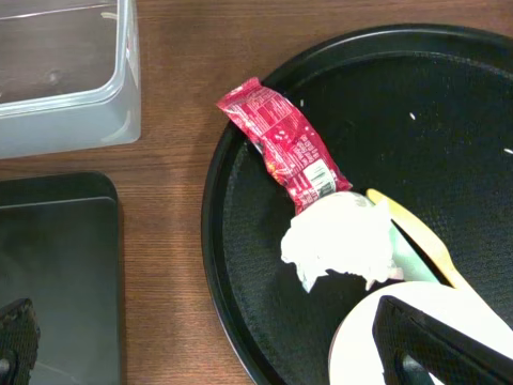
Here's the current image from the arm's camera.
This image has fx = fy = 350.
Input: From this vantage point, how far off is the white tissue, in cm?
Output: 24.7 cm
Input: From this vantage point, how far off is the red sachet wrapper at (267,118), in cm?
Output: 27.6 cm
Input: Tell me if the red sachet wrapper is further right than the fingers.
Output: yes
